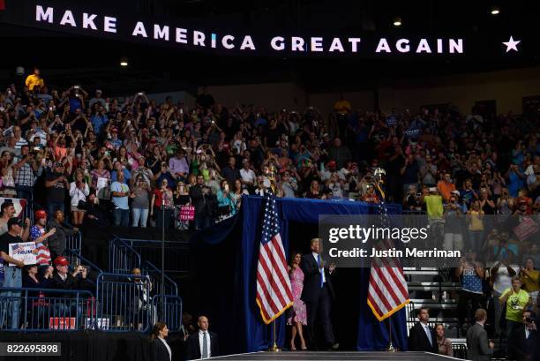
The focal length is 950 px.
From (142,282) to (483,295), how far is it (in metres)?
6.97

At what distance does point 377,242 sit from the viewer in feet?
57.8

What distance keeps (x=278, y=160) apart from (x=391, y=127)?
5204 millimetres

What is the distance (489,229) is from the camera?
70.9ft

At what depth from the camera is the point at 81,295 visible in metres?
16.9

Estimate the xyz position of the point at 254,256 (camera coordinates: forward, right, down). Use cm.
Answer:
(1700, -28, 135)

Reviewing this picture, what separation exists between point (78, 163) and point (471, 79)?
19.0 m

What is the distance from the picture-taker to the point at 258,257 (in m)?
16.9

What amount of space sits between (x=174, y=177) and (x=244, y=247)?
6.71m

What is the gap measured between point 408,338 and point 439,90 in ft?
66.0

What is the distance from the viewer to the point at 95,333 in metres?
16.1

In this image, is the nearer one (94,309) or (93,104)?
(94,309)

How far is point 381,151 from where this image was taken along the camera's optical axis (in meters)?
28.4

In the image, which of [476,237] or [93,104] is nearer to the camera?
[476,237]

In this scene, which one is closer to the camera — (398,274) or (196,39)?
(398,274)

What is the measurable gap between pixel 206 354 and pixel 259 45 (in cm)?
1672

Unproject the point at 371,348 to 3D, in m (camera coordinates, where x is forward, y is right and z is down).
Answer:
(17.56, 1.88, 3.09)

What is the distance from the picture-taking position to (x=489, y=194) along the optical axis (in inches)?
962

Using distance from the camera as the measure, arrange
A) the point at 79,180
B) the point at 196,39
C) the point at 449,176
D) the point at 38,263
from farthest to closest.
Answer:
the point at 196,39, the point at 449,176, the point at 79,180, the point at 38,263

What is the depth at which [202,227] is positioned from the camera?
2225 centimetres

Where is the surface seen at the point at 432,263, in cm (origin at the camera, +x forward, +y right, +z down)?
(2109, 360, 184)

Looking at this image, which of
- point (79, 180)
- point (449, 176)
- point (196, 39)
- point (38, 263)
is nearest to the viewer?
point (38, 263)

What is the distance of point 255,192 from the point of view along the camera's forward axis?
23438 mm
